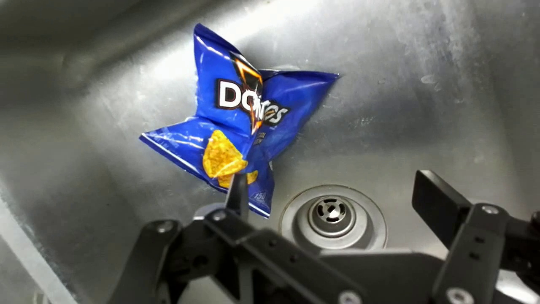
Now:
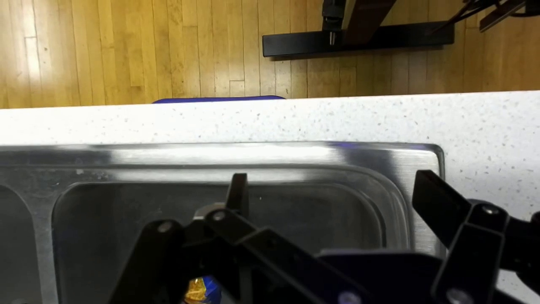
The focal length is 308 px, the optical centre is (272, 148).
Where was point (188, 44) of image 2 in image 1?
out of view
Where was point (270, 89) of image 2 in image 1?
out of view
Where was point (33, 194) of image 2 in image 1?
out of view
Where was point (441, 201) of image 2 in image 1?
on the gripper
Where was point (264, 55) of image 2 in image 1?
out of view
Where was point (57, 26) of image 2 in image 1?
out of view
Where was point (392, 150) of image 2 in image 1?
out of view
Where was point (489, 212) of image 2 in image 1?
on the gripper
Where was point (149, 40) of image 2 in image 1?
out of view
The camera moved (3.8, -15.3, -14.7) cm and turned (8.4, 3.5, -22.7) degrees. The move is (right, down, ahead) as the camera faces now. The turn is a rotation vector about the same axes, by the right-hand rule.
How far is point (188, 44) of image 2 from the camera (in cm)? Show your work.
Match in image 1: out of view, so can't triangulate
Depth ≈ 119.7 cm
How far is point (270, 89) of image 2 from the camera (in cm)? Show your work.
Match in image 1: out of view, so can't triangulate
Depth ≈ 116.3 cm
